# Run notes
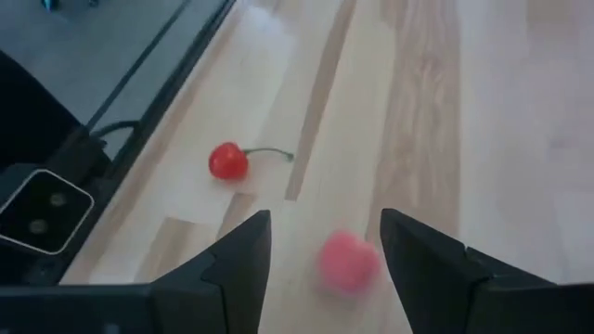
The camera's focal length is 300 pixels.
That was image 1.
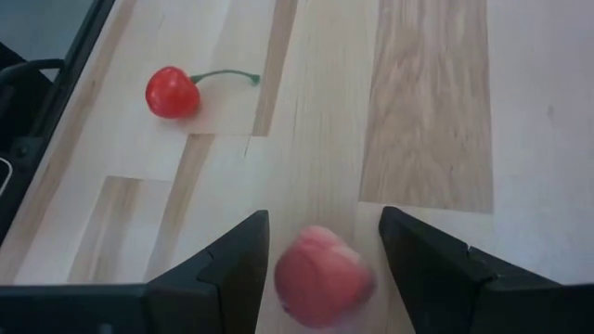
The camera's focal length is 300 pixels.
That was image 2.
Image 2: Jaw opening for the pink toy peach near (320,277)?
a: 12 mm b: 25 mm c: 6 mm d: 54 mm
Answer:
b: 25 mm
